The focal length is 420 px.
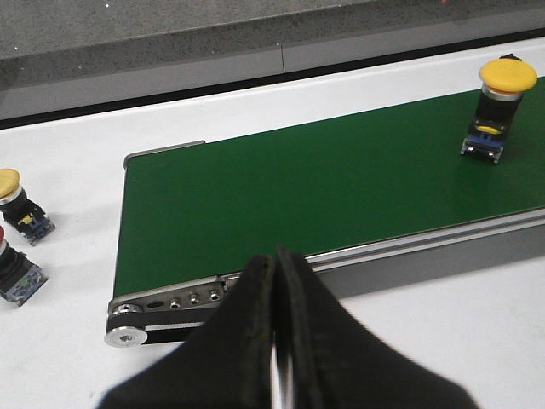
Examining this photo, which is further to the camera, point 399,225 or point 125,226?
point 125,226

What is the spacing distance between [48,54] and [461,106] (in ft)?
1.545

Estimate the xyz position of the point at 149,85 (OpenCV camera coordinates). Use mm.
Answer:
(-167, -135, 565)

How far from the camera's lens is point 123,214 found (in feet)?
1.155

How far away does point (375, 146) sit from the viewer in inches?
14.79

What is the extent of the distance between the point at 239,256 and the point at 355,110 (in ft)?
0.947

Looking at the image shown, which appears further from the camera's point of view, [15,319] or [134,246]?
[15,319]

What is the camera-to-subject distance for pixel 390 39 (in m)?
0.565

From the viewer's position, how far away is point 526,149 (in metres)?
0.353

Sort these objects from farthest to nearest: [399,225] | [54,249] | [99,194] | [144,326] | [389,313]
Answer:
[99,194] → [54,249] → [389,313] → [399,225] → [144,326]

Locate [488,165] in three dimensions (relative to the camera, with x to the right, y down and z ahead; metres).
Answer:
(0.176, -0.016, 0.345)

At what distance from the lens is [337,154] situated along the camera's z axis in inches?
14.74

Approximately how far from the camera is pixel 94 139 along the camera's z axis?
0.534m

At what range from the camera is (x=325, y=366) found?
2.48 inches

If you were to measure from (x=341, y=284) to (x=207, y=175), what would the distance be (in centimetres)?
15.2

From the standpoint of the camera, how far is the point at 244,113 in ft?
1.777

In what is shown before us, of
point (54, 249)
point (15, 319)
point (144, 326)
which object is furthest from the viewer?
point (54, 249)

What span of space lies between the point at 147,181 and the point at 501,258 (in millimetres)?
316

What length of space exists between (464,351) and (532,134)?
0.193 meters

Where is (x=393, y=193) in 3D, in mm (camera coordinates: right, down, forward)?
(97, 7, 336)

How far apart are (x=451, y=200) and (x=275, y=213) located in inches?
5.39

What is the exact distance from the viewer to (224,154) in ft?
1.279

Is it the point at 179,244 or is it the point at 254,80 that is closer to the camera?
the point at 179,244
